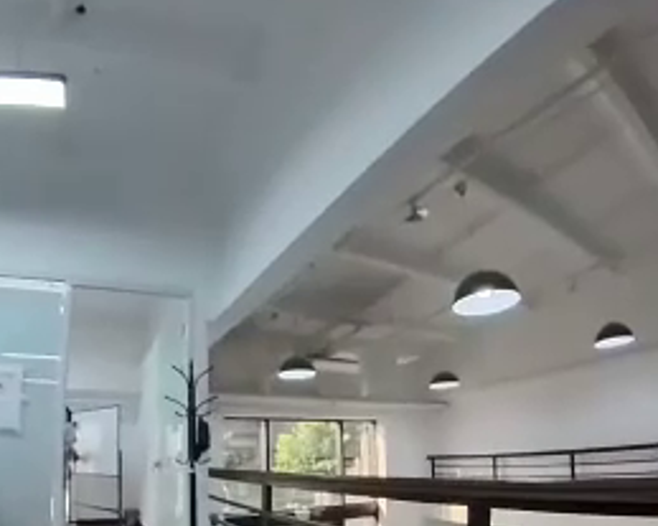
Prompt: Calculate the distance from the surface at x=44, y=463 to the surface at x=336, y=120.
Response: ~9 ft.

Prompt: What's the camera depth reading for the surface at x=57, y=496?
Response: ~6 ft.

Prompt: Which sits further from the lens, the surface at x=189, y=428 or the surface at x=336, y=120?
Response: The surface at x=189, y=428.

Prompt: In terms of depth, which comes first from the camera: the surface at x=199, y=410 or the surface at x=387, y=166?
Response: The surface at x=387, y=166.

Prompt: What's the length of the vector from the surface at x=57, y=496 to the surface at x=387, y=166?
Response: ~9 ft.

